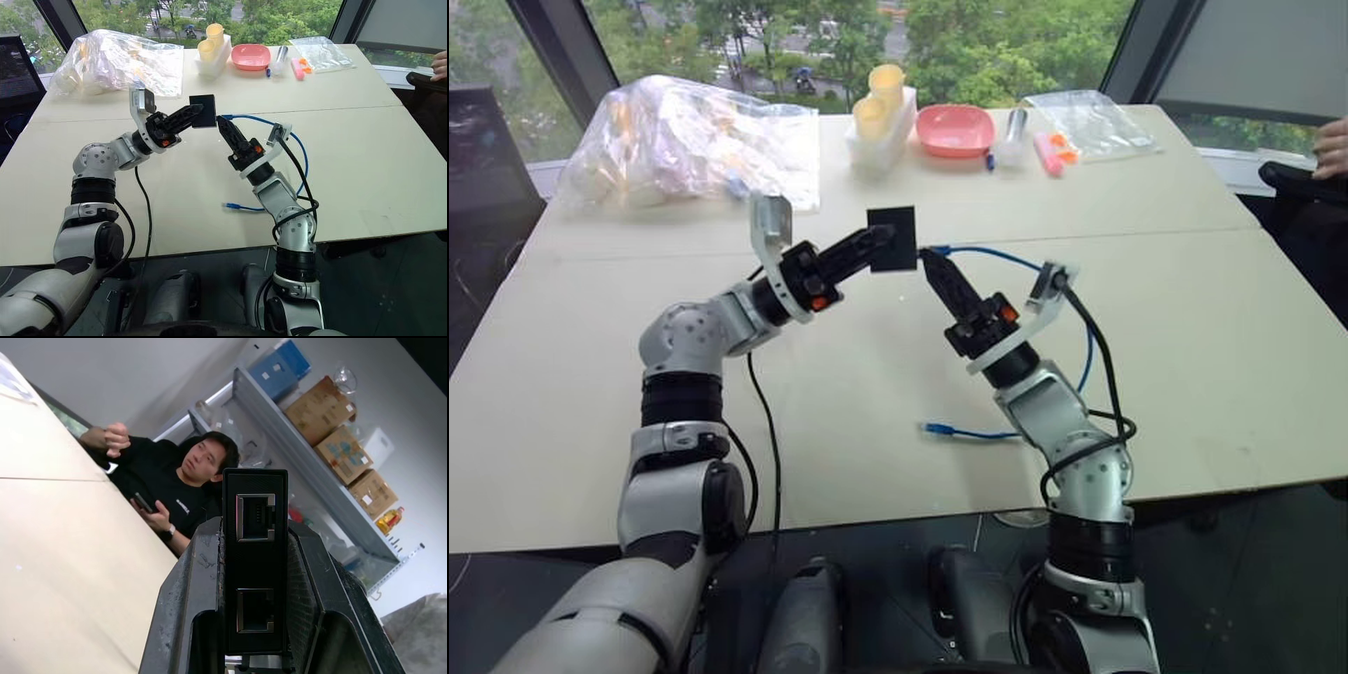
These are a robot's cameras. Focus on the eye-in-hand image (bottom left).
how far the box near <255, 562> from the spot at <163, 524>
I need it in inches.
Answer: 32.2
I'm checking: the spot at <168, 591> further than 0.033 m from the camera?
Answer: yes
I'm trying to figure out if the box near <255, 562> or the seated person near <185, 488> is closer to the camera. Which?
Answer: box
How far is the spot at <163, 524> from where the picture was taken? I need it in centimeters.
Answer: 87.5
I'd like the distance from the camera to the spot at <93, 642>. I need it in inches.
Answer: 9.0
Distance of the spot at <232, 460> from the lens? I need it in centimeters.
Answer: 110.8
